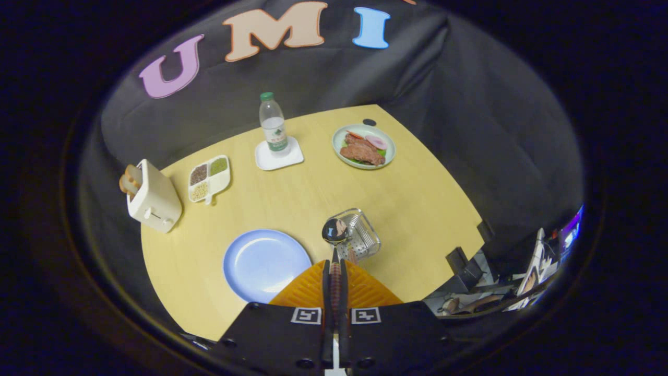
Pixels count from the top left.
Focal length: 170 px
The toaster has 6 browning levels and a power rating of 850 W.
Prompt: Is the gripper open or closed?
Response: The gripper appears to be closed, with its fingers nearly together.

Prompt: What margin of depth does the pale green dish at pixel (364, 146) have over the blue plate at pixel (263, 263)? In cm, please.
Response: 18.8 cm

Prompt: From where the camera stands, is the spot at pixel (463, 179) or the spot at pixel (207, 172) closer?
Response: The spot at pixel (207, 172)

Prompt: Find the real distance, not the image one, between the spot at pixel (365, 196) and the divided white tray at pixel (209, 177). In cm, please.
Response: 47.4 cm

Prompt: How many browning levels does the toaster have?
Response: 6 browning levels

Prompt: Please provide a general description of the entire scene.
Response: A gripper reaches over a light wooden table that holds several dishes, a bottle, a toaster and a metal basket. Dark fabric hangs behind the table, with large coloured letters attached to it. The view is circular and distorted, as though taken through a fisheye lens.

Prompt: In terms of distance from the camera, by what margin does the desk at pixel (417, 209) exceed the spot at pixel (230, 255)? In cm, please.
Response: 13.4 cm

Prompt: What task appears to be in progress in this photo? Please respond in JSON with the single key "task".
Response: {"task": "handling a utensil at a metal basket on a table laid with food and dishes"}

